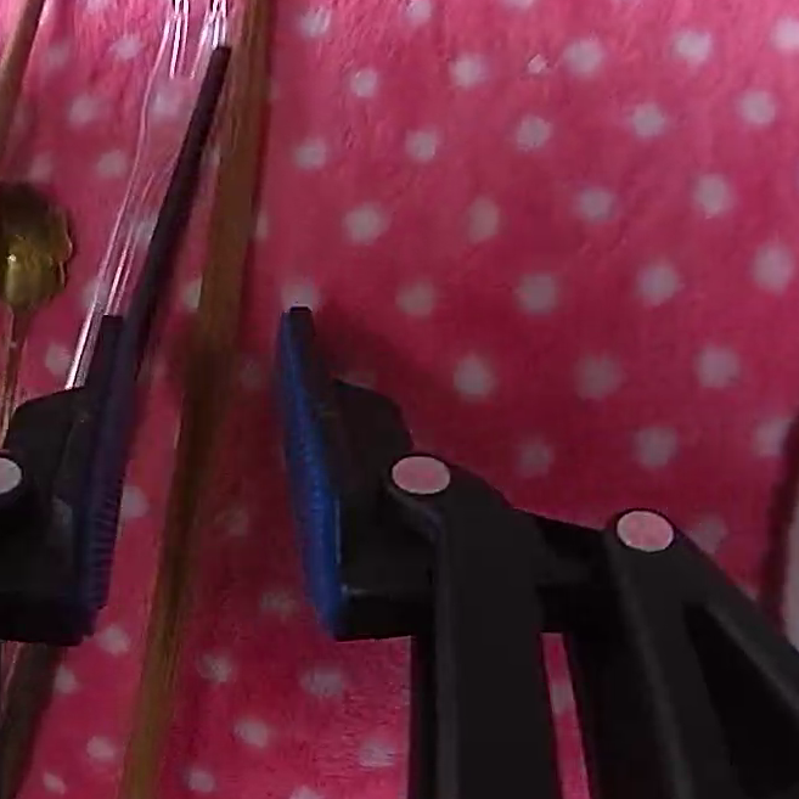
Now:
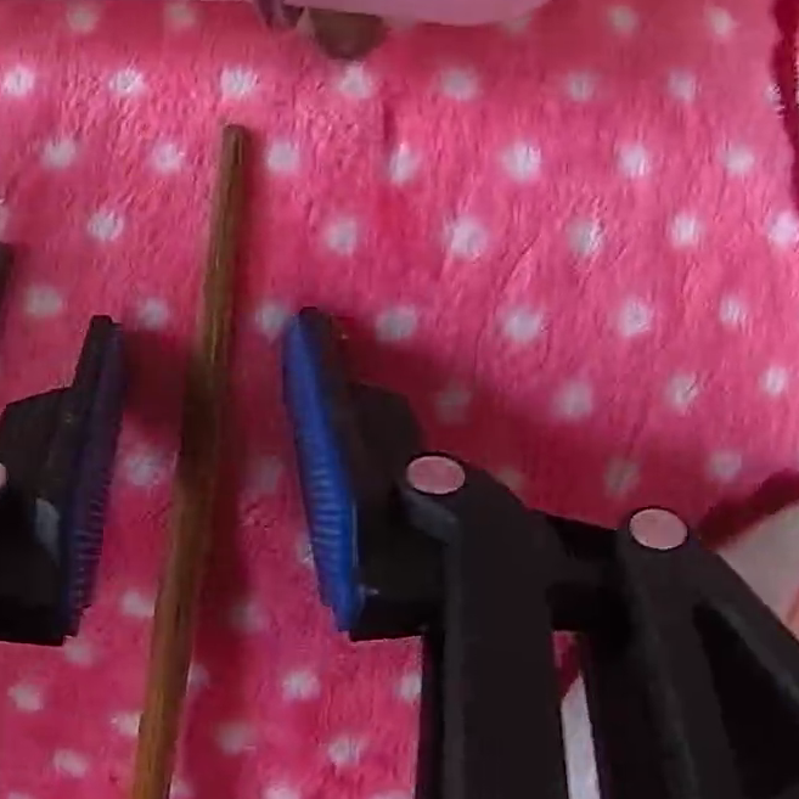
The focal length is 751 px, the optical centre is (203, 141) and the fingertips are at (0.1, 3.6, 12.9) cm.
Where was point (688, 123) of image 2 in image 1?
out of view
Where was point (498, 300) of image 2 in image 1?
[667, 27]
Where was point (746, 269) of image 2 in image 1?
out of view
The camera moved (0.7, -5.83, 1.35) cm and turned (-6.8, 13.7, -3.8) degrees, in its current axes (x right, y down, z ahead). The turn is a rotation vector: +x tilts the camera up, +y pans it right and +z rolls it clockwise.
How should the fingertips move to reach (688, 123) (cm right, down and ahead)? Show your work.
In image 1: out of view, so can't triangulate
Estimated depth ≈ 11.9 cm
Right of the camera ≈ 9.1 cm
Down from the camera ≈ -0.3 cm
Offset = (right, down, depth) - fingertips = (9.1, -0.3, 11.9) - (0.1, 3.6, 12.9) = (9.0, -3.9, -1.0) cm
Between the fingers? no
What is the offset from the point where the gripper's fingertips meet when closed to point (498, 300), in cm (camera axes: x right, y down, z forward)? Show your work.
In image 1: (667, 27)
Lens distortion: too large to triangulate
Estimated depth ≈ 11.9 cm
Right of the camera ≈ 5.0 cm
Down from the camera ≈ 2.7 cm
Offset = (right, down, depth) - fingertips = (5.0, 2.7, 11.9) - (0.1, 3.6, 12.9) = (4.9, -0.9, -1.0) cm
Between the fingers? maybe
